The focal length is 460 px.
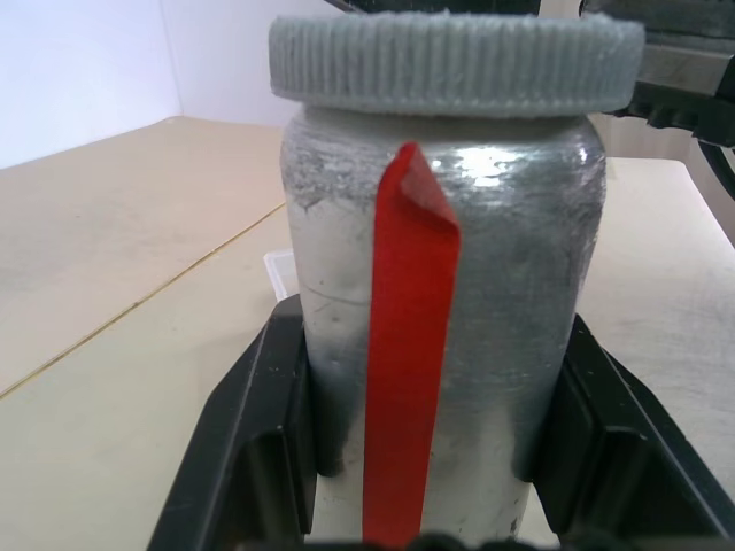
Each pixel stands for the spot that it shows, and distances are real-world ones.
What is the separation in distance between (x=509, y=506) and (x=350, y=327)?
44mm

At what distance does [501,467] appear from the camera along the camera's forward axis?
0.225 feet

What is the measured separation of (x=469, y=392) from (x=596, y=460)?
0.020 m

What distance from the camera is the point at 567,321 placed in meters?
0.063

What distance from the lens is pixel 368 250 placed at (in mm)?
57

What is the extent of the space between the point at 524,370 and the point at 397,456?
0.022m

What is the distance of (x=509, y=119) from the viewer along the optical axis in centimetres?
5.5

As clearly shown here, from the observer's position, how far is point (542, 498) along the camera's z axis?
73mm

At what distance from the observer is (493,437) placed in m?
0.065

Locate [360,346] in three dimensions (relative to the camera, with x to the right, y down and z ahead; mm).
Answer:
(-2, 10, 61)

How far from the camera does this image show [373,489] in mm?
67

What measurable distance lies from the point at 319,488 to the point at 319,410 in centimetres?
1.8

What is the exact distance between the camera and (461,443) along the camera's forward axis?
0.210ft

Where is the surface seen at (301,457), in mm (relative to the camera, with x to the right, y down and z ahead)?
(-10, 26, 63)

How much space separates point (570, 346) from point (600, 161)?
0.094 ft

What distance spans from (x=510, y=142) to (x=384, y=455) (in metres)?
0.045

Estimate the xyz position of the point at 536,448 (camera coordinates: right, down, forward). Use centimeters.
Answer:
(2.6, 2.8, 7.2)

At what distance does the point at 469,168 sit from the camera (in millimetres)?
54
